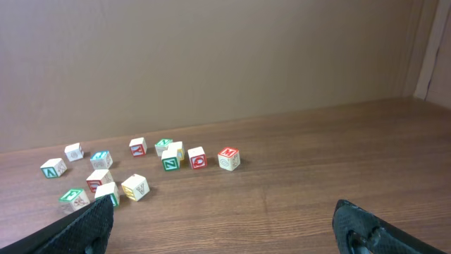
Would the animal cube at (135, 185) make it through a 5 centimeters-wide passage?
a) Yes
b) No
a
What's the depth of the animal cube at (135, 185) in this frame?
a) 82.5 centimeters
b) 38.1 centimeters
b
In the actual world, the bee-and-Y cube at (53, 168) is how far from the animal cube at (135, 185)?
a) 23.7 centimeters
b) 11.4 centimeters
a
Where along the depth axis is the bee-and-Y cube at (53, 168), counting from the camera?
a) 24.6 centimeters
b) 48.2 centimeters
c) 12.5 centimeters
b
